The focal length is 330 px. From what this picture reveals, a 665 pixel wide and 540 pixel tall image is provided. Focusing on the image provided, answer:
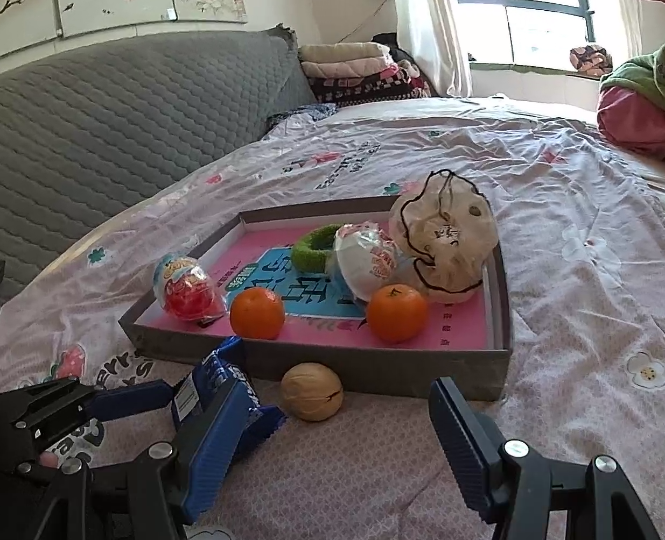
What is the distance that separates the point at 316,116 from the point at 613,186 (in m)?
1.246

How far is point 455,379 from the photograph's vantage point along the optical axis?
152 millimetres

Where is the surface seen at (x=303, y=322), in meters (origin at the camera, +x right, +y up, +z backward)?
(-0.021, -0.039, -0.239)

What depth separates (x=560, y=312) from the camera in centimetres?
18.8

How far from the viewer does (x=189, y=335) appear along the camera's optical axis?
206 millimetres

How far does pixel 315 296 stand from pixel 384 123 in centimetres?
73.3

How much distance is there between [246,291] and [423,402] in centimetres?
13.8

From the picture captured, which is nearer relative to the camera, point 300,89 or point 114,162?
point 114,162

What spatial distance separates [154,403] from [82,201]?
74.6cm

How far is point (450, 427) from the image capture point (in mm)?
87

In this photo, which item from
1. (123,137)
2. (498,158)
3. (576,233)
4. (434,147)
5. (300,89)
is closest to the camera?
(576,233)

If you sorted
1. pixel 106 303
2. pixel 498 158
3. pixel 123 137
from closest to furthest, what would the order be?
pixel 106 303 → pixel 498 158 → pixel 123 137

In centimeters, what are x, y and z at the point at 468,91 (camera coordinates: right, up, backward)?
(103.2, 140.9, -213.5)

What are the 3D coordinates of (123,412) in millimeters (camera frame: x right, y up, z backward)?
(-126, -82, -154)

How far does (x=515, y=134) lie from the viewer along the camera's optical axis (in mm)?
600

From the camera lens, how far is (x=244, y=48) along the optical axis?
4.068 ft

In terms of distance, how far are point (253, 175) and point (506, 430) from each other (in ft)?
1.985

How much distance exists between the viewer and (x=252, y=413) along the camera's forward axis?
0.149 metres

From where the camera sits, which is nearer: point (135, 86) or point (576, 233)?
point (576, 233)

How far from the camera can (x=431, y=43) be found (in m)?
1.985

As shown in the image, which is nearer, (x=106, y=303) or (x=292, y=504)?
(x=292, y=504)

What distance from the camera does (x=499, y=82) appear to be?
6.943ft

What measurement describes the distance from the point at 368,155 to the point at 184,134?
2.302ft
